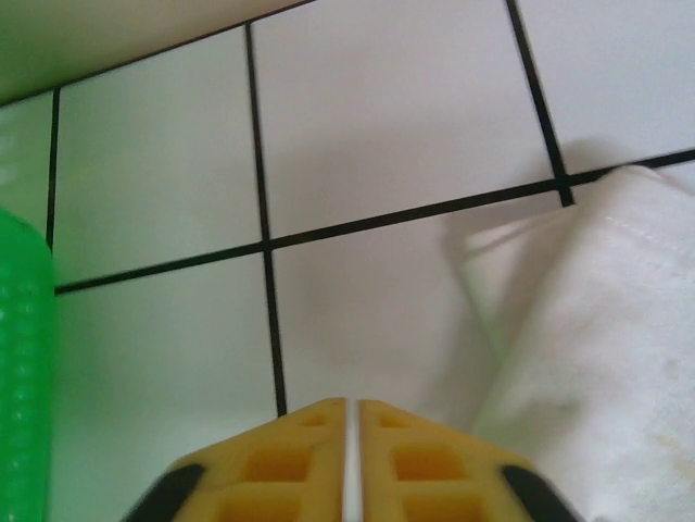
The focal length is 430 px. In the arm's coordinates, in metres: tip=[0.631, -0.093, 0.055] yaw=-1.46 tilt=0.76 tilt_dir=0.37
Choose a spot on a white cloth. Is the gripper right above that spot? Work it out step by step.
White cloth: pixel (592, 399)
Spot straight below the gripper: (383, 408)
Offset right in the image ≈ 0.059 m
Offset up in the image ≈ 0.003 m
Image right, in the arm's axes = (cos(yaw), sin(yaw)) = (cos(-1.46), sin(-1.46)) = (0.111, -0.994)
Image up, in the arm's axes = (-sin(yaw), cos(yaw)) = (0.994, 0.111)
Move = offset right × image right + offset up × image up = 0.059 × (0.111, -0.994) + 0.003 × (0.994, 0.111) = (0.010, -0.058) m
Goal = tip + move = (0.631, -0.093) + (0.010, -0.058) = (0.641, -0.151) m
Length of the move = √(0.010² + (-0.058)²) = 0.059 m
Lined up (within 0.02 m)? 0.059 ≥ 0.02, so no
